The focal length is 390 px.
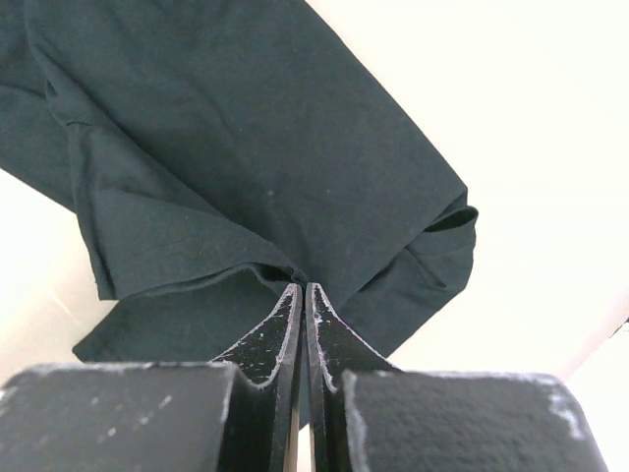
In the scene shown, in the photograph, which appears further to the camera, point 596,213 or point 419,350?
point 596,213

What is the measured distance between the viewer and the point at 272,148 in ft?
1.14

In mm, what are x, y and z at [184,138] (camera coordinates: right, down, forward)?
(-110, -86, 326)

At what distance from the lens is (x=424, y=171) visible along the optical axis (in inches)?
15.36

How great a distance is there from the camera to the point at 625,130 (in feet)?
1.29

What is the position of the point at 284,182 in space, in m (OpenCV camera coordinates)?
(-0.027, -0.052, 0.352)

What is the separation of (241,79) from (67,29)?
0.14 meters

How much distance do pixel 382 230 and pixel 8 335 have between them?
0.33 meters

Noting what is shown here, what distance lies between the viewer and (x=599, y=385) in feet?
1.64

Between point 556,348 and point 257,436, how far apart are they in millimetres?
525

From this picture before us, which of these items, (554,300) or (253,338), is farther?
(554,300)

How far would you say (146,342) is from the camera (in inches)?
12.89

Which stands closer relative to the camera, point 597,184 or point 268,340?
point 268,340

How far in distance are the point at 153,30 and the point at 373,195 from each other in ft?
0.78

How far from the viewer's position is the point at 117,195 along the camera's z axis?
0.28 metres

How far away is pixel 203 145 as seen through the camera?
33.0cm

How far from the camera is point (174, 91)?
321 millimetres

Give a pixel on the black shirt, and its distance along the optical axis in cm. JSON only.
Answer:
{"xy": [246, 128], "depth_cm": 33.9}
